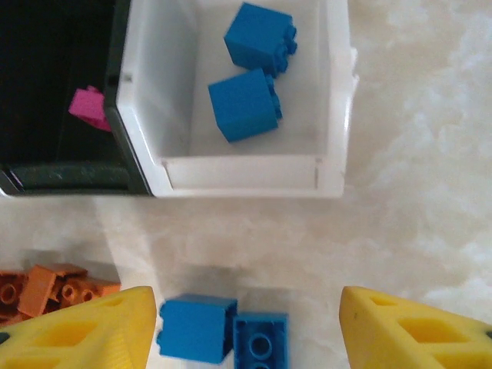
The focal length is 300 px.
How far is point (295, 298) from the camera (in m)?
0.197
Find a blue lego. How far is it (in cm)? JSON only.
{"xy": [258, 38], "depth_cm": 20.4}
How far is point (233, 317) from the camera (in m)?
0.191
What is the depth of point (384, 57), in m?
0.219
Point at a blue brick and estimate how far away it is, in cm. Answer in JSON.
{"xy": [260, 332], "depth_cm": 17.8}
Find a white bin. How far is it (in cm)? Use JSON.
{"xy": [177, 54], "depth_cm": 21.1}
